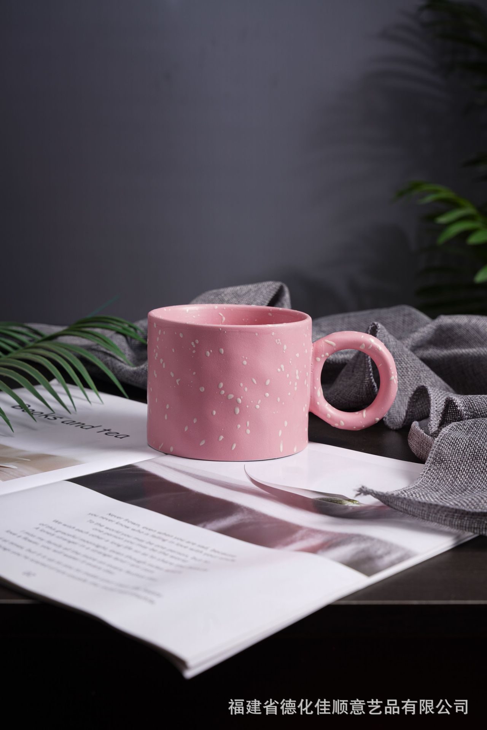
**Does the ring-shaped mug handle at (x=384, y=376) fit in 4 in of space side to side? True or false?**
True

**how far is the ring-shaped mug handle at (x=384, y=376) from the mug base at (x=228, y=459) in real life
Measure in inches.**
About 4.1 in, straight-line.

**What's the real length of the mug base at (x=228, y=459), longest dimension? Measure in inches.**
Looks like 3.1 in.

